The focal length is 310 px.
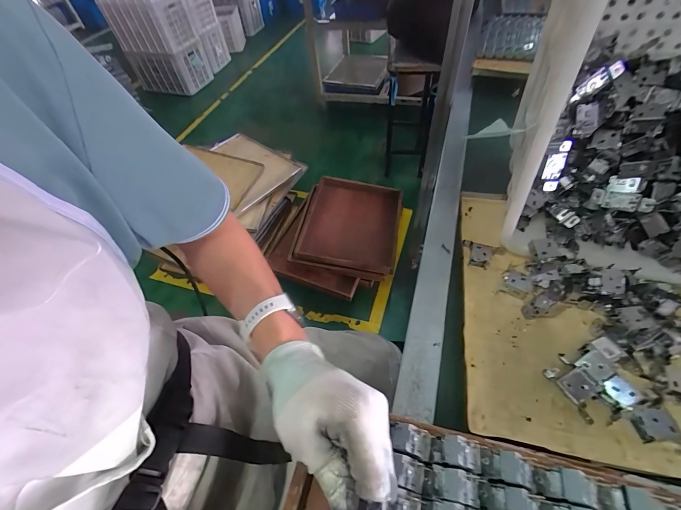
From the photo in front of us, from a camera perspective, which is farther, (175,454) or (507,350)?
(507,350)

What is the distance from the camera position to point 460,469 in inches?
10.41

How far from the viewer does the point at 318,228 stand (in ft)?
4.35

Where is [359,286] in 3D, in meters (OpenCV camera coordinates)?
(0.078, 0.129, 1.259)

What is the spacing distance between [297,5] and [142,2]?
1.06m

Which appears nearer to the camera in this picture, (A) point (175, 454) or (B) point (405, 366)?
(A) point (175, 454)

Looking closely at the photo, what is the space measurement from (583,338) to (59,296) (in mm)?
550

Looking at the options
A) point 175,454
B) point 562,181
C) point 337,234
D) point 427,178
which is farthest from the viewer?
point 337,234

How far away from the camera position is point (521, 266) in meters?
0.49

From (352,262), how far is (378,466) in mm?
998

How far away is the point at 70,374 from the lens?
0.20m

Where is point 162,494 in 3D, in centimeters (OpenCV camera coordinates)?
(-14.9, 20.1, 25.9)

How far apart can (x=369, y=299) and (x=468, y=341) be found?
0.84 meters

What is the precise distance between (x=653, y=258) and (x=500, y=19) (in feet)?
3.69

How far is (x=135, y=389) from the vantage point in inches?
8.72

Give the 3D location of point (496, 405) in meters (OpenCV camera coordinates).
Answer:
(0.191, 0.183, 0.377)

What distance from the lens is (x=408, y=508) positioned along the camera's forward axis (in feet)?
0.84

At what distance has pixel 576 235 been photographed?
46.9cm

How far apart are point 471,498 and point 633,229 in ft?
1.52

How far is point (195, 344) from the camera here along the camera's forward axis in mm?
379

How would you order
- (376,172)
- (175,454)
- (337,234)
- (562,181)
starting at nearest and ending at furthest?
(175,454) → (562,181) → (337,234) → (376,172)

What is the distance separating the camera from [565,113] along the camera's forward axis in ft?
1.38

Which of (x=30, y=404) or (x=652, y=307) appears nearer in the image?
(x=30, y=404)
